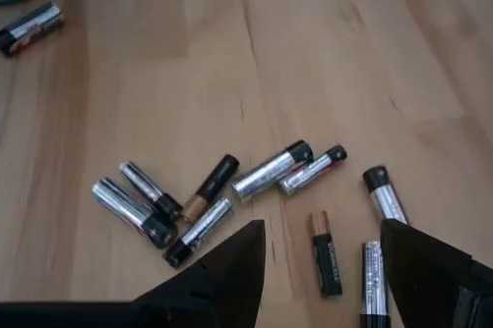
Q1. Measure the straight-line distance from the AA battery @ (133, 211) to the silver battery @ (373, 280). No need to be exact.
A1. ~0.12 metres

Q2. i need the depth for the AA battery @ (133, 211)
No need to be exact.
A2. ~0.16 metres

